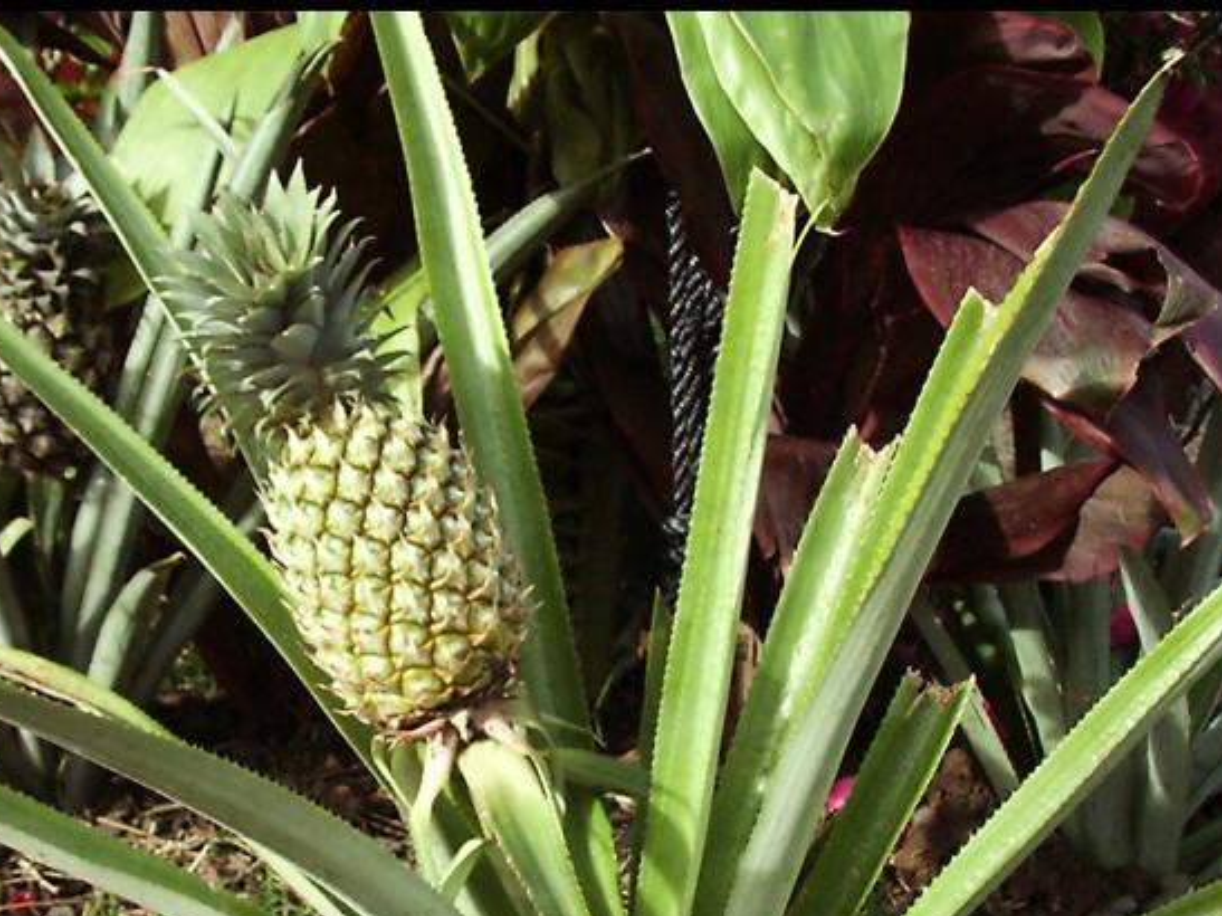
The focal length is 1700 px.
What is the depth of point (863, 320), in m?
1.15
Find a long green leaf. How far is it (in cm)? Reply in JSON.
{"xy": [322, 859], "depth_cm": 65.6}
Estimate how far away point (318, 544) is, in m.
0.77
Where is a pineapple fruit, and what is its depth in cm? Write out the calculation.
Position in the image: (351, 470)
Endpoints: (235, 206), (463, 729)
Size in pixels = sqrt((463 - 235)^2 + (729 - 206)^2) = 571 px
Physical size: about 26.2 cm
Depth = focal length * physical size / size in pixels = 1700 * 26.2 / 571 = 78.0 cm
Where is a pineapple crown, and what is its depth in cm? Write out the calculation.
Position in the image: (280, 309)
Endpoints: (273, 179), (298, 421)
Size in pixels = sqrt((298 - 273)^2 + (421 - 179)^2) = 243 px
Physical size: about 11.7 cm
Depth = focal length * physical size / size in pixels = 1700 * 11.7 / 243 = 81.9 cm
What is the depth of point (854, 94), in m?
0.81
